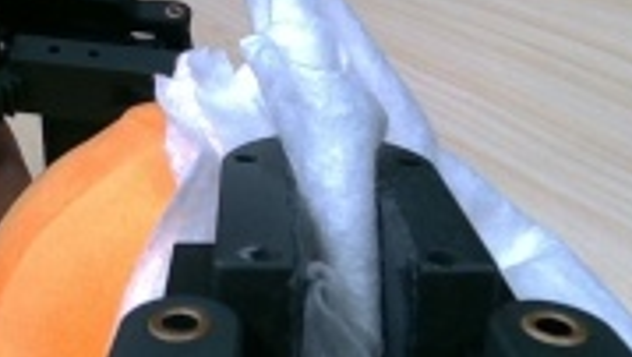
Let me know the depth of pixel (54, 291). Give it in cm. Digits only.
11.1

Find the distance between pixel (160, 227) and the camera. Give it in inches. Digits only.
4.1

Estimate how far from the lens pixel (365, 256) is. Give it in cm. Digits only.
9.2

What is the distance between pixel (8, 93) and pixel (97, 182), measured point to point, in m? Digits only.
0.080

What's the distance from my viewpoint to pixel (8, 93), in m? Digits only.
0.187

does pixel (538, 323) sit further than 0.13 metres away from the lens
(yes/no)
no

